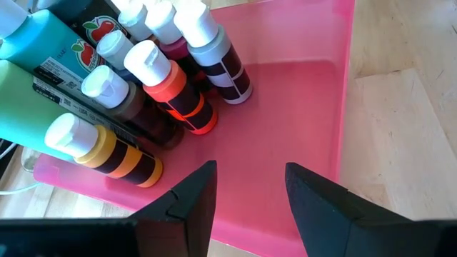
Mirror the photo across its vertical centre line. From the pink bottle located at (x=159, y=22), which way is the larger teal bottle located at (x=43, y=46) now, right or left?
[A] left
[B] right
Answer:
B
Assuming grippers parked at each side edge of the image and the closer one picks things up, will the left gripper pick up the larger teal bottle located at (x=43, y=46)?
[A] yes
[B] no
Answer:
A
